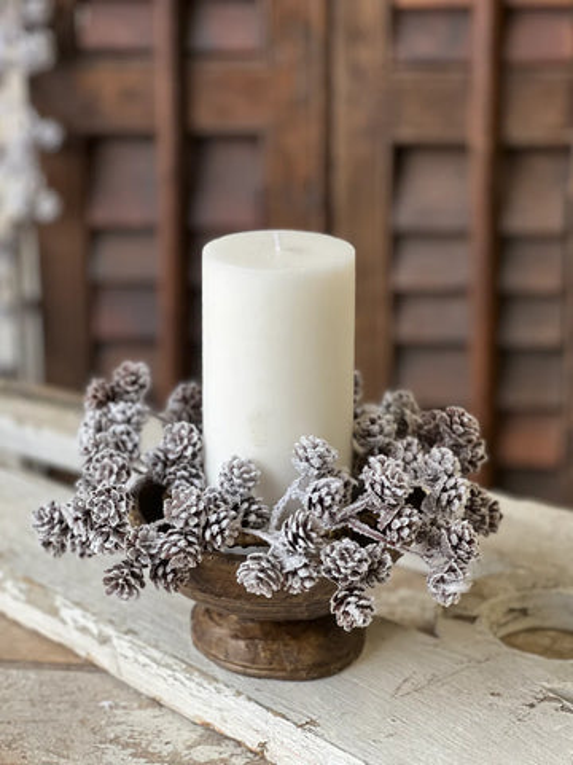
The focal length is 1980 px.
The physical width of the white pillar candle comes out to 7.3 centimetres.
Measured along its longest side, the snow-tipped pinecone @ [220, 521] is about 2.9 centimetres.
In the real scene, the snow-tipped pinecone @ [220, 521] and the white pillar candle @ [276, 349] are separated by 9.0 centimetres, point to point.
